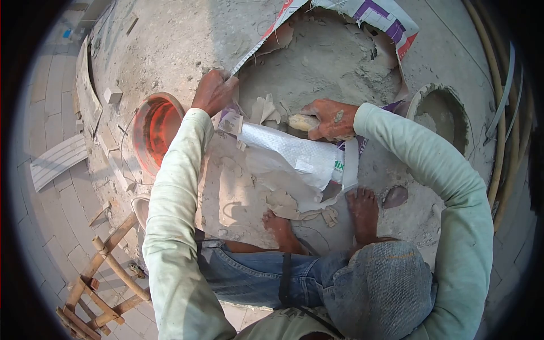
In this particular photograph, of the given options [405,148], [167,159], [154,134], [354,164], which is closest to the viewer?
[405,148]

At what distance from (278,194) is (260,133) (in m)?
0.259

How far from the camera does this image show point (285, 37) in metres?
0.326

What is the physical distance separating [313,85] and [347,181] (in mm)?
252

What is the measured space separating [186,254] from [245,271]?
141 millimetres

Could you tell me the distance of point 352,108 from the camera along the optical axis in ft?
0.805

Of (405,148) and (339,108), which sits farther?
(339,108)

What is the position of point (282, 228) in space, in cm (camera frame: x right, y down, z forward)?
(1.6, 18.4, 53.0)

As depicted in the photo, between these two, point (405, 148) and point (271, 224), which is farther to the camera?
point (271, 224)

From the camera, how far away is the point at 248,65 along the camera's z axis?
0.373 m

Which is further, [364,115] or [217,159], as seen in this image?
[217,159]

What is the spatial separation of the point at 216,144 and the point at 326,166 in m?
0.352

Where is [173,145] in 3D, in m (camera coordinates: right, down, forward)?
(-0.161, -0.038, 0.232)

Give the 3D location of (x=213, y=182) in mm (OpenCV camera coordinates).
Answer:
(-217, 39, 558)

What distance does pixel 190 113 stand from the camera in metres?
0.245

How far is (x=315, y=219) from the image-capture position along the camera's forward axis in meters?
0.548

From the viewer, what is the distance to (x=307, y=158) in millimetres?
319

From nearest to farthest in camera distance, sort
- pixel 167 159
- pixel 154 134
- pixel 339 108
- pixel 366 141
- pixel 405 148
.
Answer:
1. pixel 405 148
2. pixel 167 159
3. pixel 339 108
4. pixel 366 141
5. pixel 154 134

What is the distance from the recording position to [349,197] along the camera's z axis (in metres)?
0.484

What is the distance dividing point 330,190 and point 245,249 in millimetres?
260

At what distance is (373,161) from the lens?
453mm

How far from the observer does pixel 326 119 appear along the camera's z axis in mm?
272

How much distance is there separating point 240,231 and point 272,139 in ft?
1.465
